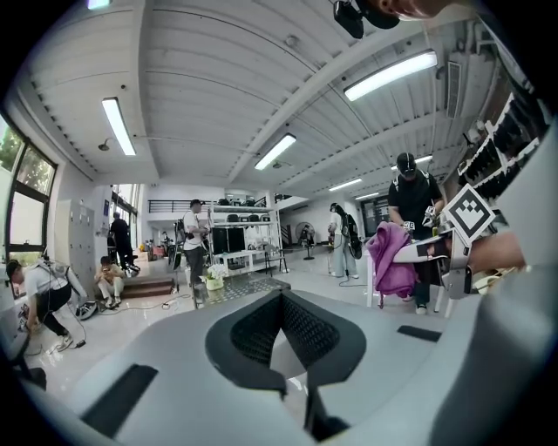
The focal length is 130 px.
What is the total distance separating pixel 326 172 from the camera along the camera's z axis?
4.147 m

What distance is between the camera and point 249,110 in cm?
163.6

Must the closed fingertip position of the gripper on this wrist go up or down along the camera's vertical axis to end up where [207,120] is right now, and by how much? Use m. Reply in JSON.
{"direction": "up", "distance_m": 1.738}

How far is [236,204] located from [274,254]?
1.737 m

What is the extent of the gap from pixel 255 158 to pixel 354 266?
3335 mm

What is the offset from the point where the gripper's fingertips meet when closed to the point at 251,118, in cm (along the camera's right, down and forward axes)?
(-44.8, -179.5, 168.5)

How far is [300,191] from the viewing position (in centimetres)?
530.9

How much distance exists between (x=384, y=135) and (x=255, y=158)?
9.979 ft

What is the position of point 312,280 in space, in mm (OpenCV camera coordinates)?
(739, 1212, 2712)

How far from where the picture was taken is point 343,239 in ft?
8.244

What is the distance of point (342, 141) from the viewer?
2.535 m

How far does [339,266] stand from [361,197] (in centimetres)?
425.4

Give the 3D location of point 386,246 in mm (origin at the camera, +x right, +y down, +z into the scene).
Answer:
(196, 41, 200)

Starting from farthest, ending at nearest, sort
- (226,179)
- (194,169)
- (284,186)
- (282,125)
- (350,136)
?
(284,186) → (226,179) → (194,169) → (350,136) → (282,125)

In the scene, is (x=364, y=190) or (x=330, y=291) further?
(x=364, y=190)

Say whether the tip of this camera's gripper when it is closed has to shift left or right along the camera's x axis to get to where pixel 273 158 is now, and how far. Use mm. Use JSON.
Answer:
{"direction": "left", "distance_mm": 111}

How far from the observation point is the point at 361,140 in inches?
96.49

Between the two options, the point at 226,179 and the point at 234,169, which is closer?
the point at 234,169

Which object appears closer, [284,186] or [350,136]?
[350,136]

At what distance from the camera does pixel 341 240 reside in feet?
8.303

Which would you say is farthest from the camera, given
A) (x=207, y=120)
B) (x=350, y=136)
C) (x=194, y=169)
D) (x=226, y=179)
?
(x=226, y=179)

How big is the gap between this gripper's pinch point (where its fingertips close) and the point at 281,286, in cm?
91.7

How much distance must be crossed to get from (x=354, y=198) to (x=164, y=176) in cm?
697.7

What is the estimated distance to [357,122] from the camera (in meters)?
1.917

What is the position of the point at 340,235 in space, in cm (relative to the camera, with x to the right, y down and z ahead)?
(125.9, 22.6, 254.7)

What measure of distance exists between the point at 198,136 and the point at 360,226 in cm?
641.6

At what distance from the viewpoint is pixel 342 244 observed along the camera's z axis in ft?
8.288
